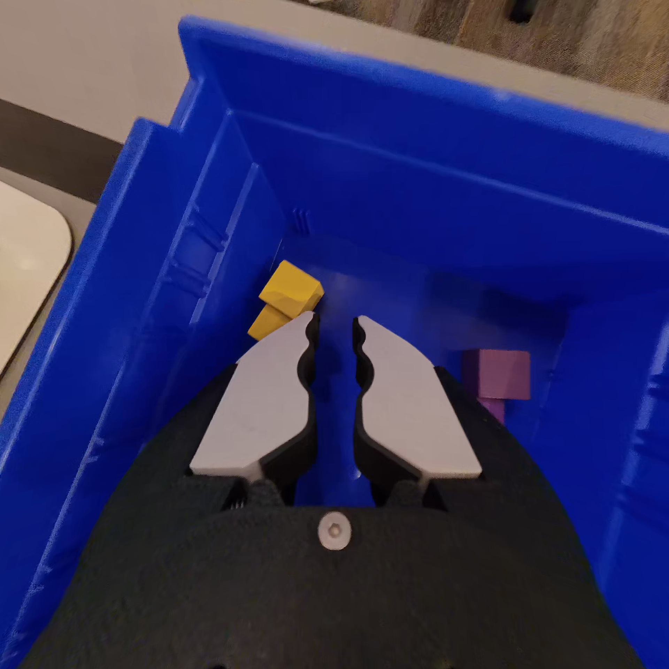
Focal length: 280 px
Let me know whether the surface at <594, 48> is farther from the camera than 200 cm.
no
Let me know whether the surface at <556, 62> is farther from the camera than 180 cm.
no
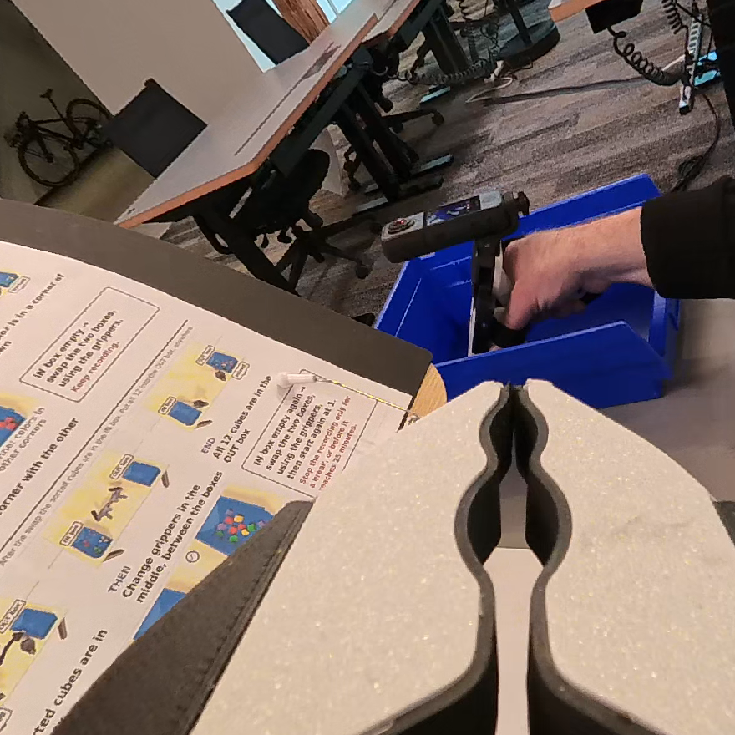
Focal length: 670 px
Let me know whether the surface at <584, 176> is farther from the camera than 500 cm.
no
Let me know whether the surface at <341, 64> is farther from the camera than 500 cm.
no
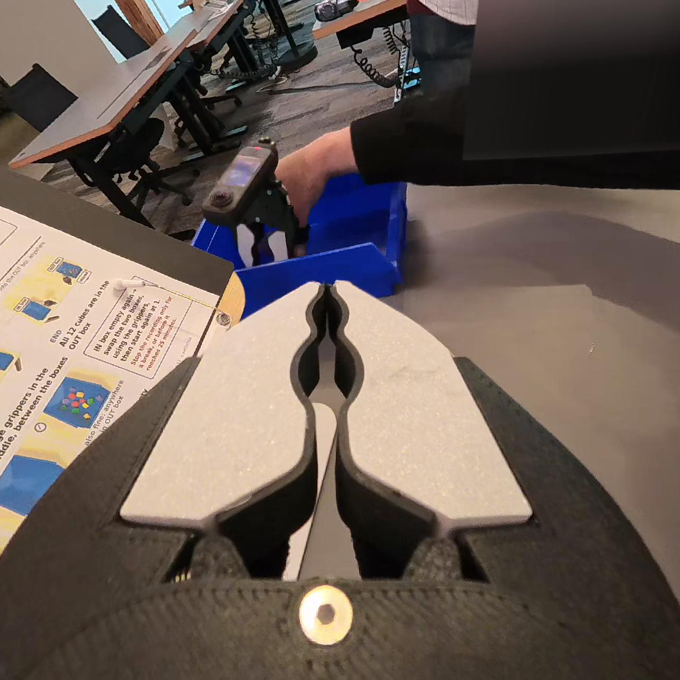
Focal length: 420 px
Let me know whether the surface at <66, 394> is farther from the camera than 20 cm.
yes
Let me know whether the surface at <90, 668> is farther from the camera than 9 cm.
no
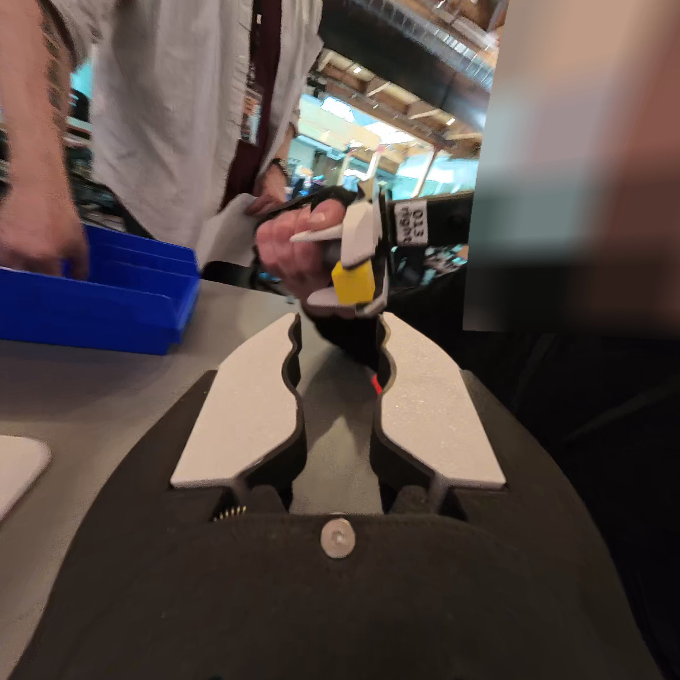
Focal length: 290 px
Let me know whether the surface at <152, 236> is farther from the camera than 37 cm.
yes
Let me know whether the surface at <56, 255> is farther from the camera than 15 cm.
yes
